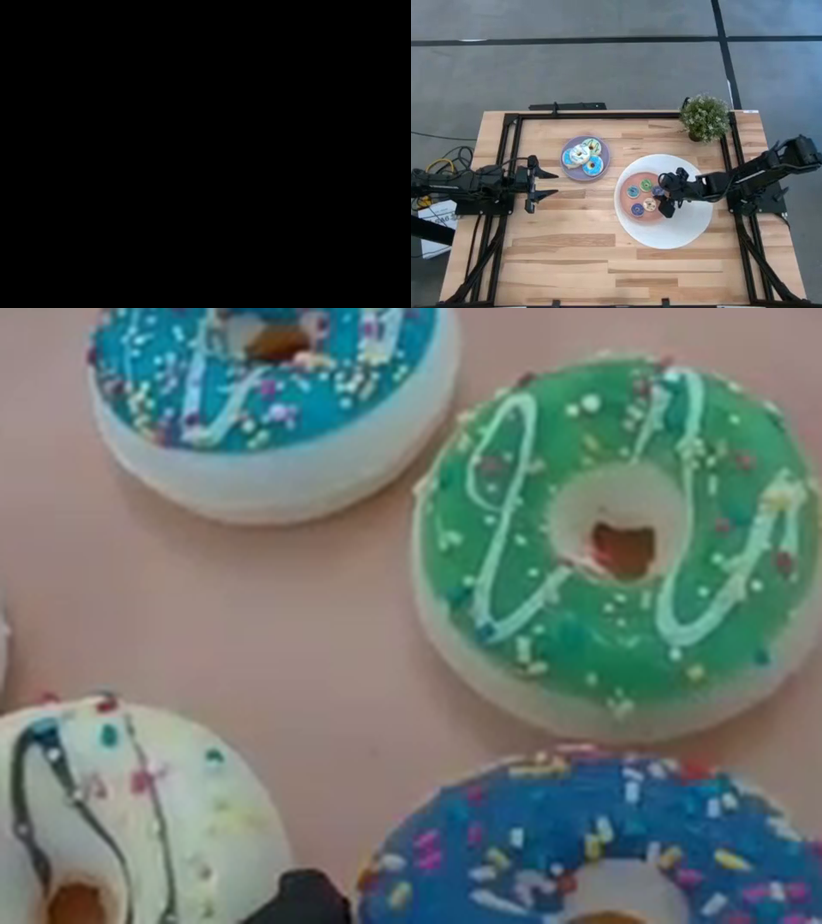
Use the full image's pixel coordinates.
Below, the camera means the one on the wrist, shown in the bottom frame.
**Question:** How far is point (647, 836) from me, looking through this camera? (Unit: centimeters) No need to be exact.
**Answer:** Point (647, 836) sits about 10 centimeters away.

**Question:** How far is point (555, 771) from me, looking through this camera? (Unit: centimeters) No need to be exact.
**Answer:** Point (555, 771) sits about 11 centimeters away.

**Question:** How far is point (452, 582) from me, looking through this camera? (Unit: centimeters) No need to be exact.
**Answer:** Point (452, 582) sits about 13 centimeters away.

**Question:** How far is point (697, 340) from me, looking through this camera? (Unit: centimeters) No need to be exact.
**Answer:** Point (697, 340) sits about 15 centimeters away.

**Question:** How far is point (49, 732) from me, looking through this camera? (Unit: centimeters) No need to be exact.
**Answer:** Point (49, 732) sits about 12 centimeters away.

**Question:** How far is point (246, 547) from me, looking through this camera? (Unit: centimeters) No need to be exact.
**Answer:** Point (246, 547) sits about 15 centimeters away.

